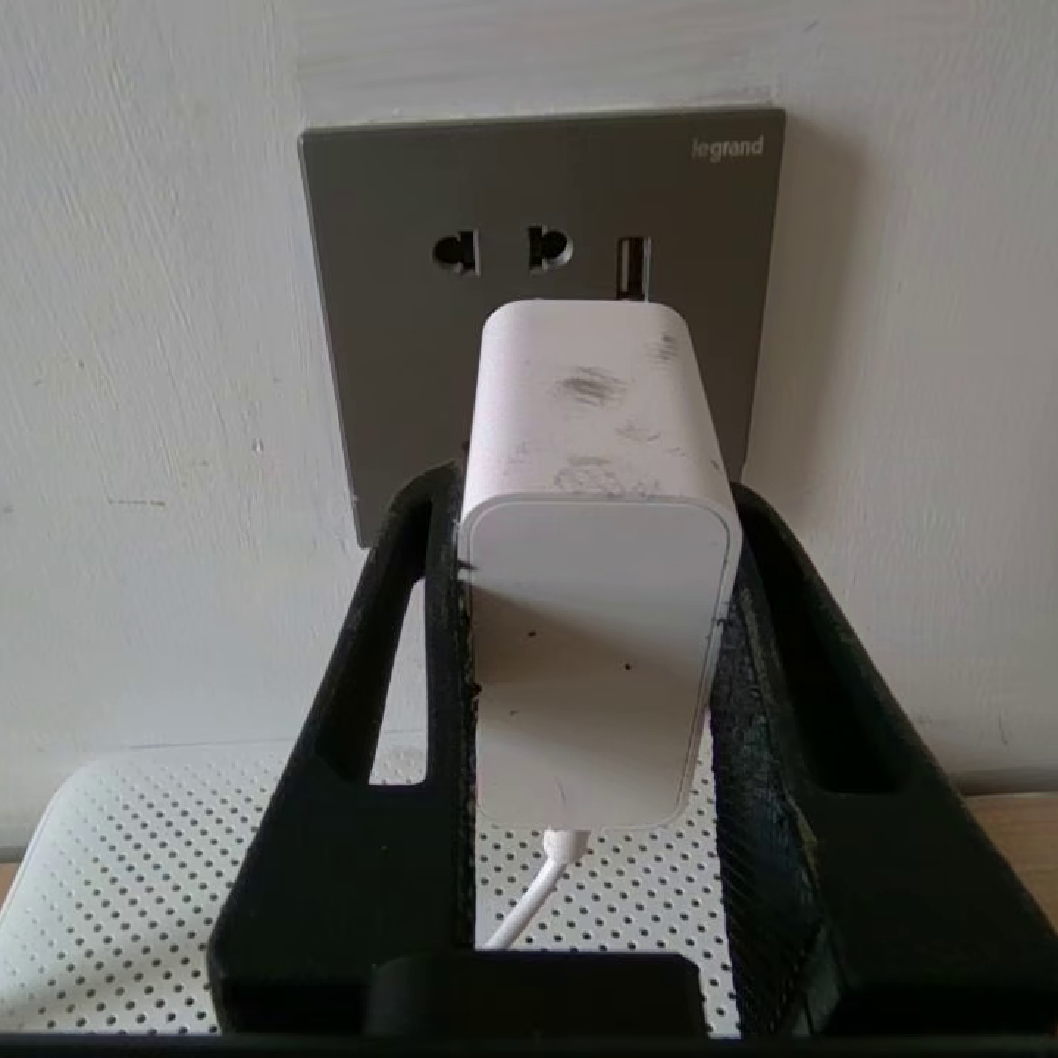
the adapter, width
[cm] ~2.9 cm
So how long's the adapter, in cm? ~7.1 cm
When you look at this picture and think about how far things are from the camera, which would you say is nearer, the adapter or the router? the adapter
